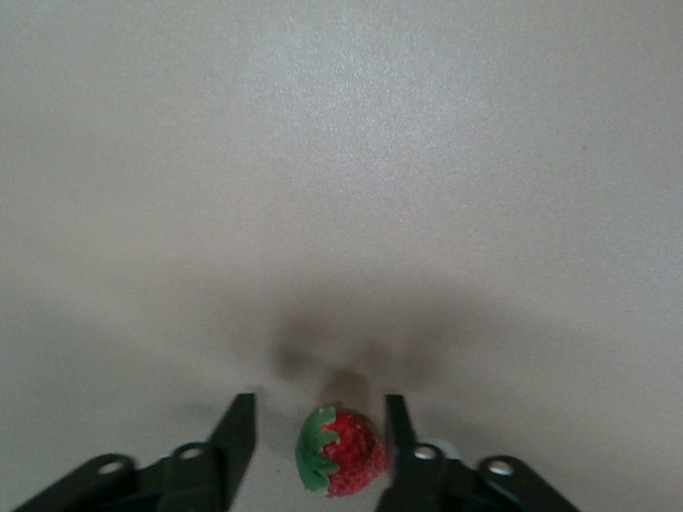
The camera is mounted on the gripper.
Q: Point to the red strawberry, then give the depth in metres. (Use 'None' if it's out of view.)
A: (344, 453), 0.15 m
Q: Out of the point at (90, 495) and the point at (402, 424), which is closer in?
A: point at (90, 495)
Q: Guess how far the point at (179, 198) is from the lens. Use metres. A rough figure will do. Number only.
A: 0.16
